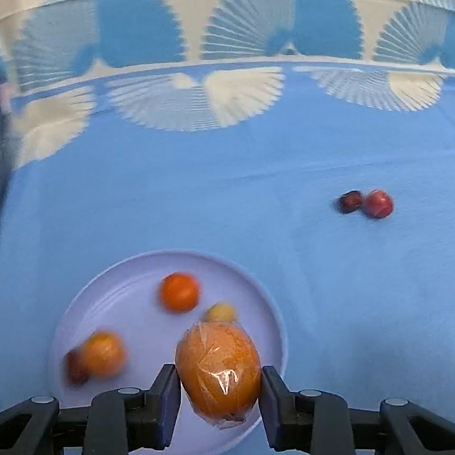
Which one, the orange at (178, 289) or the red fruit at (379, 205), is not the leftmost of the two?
the red fruit
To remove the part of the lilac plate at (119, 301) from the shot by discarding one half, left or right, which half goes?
left
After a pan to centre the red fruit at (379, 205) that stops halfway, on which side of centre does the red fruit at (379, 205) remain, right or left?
right
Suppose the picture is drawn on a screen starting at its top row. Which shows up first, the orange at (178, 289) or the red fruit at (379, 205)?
the red fruit
